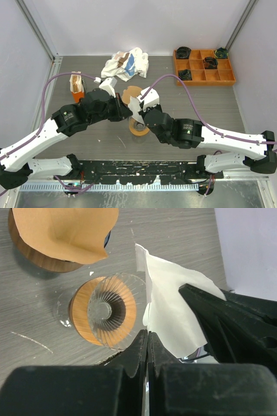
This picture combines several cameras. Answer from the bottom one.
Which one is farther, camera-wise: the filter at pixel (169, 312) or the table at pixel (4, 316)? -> table
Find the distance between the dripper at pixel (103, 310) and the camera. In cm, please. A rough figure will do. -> 30
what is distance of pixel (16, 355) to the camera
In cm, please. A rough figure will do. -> 34
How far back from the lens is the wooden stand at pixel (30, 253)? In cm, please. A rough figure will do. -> 22
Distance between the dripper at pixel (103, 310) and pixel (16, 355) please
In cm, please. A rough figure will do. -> 18
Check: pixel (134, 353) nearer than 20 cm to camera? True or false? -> true
